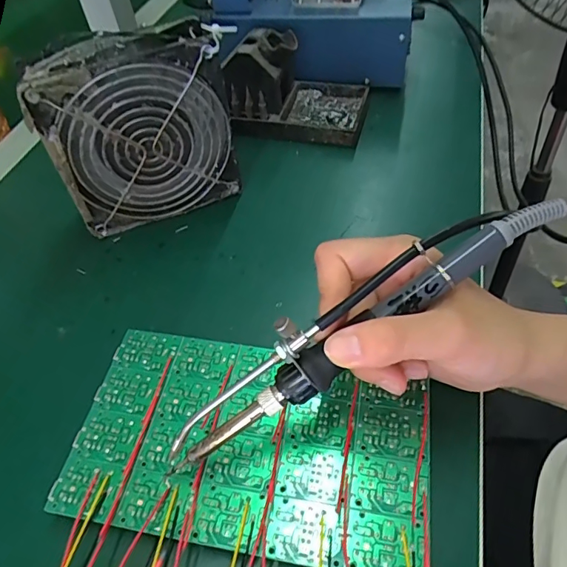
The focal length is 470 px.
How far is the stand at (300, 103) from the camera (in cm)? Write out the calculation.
Edge pixels: (225, 87), (368, 87)
Actual size ≈ 12.6 cm
Size in pixels = 368 − 225 = 143 px
Depth = focal length × actual size ÷ size in pixels = 470 × 12.6 ÷ 143 = 41.4 cm
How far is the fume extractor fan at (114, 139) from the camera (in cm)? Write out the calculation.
Edge pixels: (25, 122), (230, 122)
Actual size ≈ 14.3 cm
Size in pixels = 230 − 25 = 205 px
Depth = focal length × actual size ÷ size in pixels = 470 × 14.3 ÷ 205 = 32.8 cm
